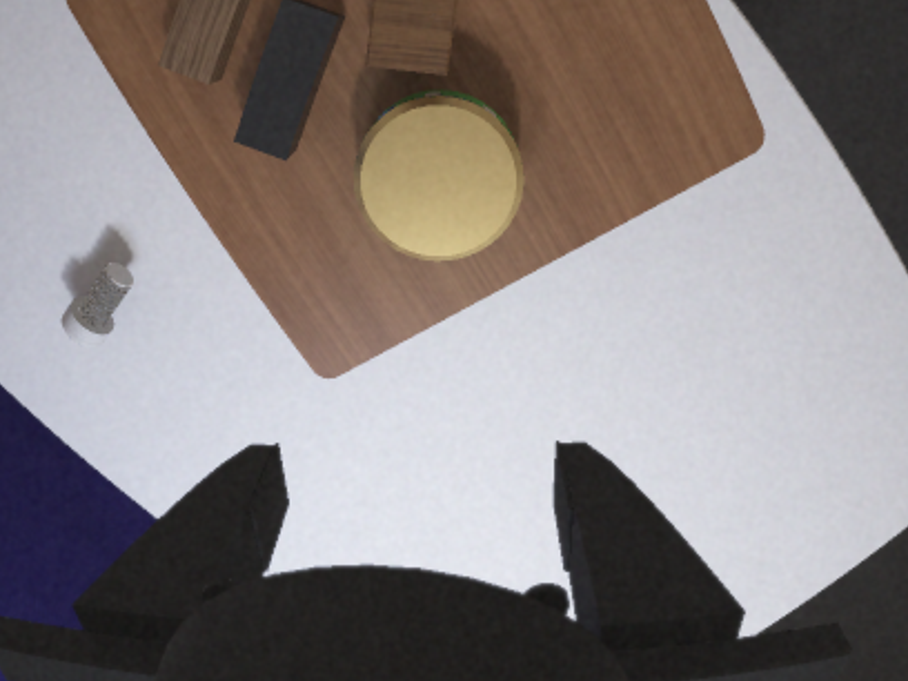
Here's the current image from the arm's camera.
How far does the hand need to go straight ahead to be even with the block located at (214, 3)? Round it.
The along-axis distance from the fingertips to the block located at (214, 3) works out to 26 cm.
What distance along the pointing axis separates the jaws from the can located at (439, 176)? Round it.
Depth-wise, along the approach, the can located at (439, 176) lies in front of the fingers by 25 cm.
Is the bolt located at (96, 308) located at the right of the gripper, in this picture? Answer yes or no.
no
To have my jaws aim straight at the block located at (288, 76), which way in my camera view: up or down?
To face the block located at (288, 76) head-on, the arm should shift in its camera frame up.
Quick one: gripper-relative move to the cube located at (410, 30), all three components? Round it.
I can touch the cube located at (410, 30) with my fingertips by moving 2 cm to the left, 7 cm up and 24 cm forward.
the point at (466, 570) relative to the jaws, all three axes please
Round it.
From the current fingertip position, the point at (466, 570) is reached by moving 1 cm to the right, 29 cm down and 29 cm forward.
